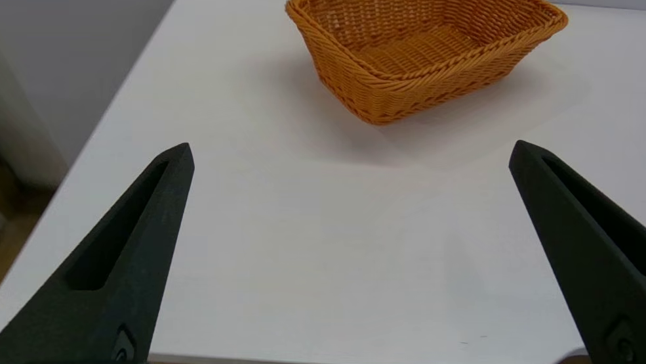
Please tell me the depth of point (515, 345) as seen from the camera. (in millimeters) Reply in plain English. Around 315 millimeters.
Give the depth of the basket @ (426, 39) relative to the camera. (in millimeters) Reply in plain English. Around 583 millimeters.
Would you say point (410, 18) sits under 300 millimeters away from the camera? No
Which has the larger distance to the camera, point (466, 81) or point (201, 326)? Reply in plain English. The more distant is point (466, 81).
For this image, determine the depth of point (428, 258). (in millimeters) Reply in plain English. It's 360 millimeters away.
